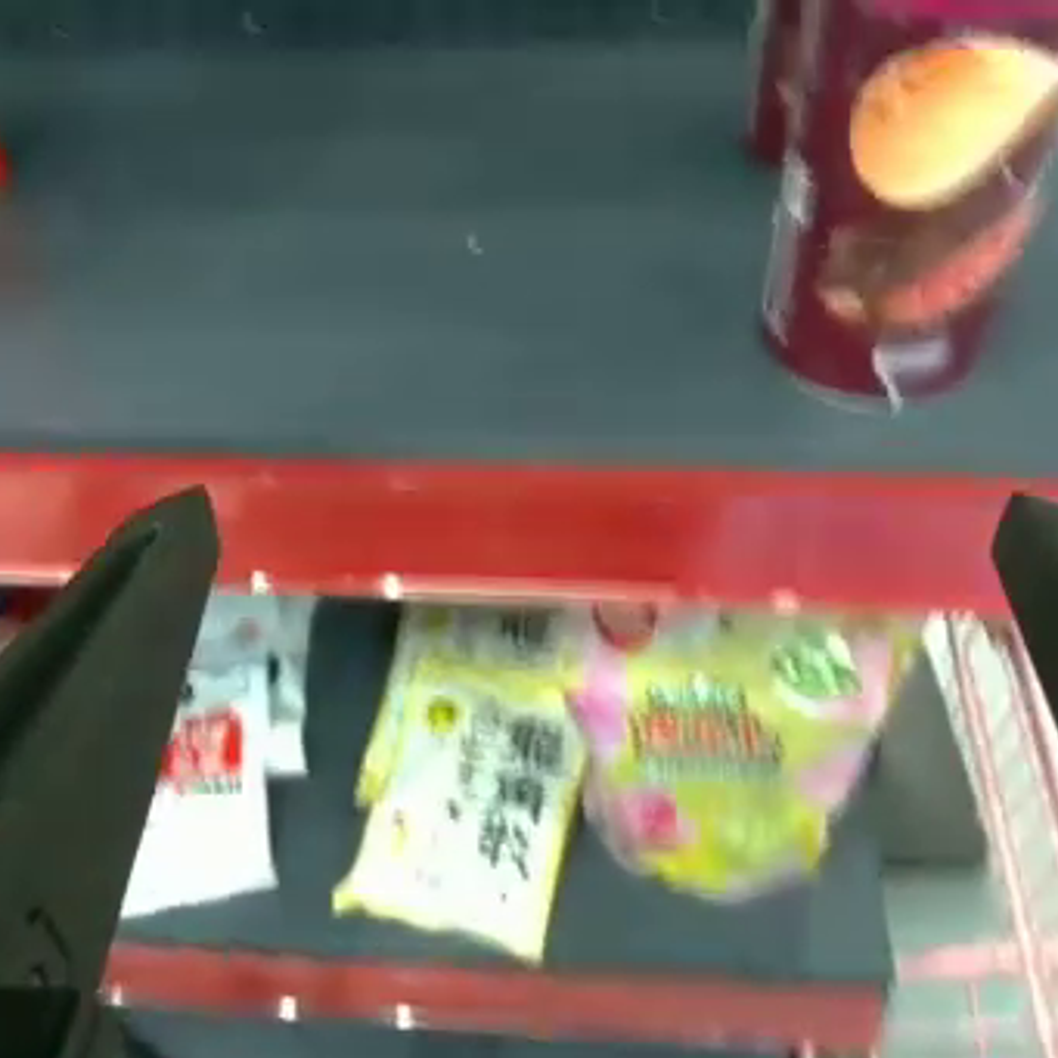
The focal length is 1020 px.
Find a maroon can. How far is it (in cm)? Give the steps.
Location: (938, 76)
Edges: (784, 171), (1036, 209)
Size in the image = sqrt((1036 - 784)^2 + (209 - 171)^2) = 255 px
Physical size: about 6.0 cm
Depth = focal length * physical size / size in the image = 1020 * 6.0 / 255 = 24.0 cm
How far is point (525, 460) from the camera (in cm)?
28.4
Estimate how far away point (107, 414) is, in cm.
30.7
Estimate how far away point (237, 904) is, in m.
0.64
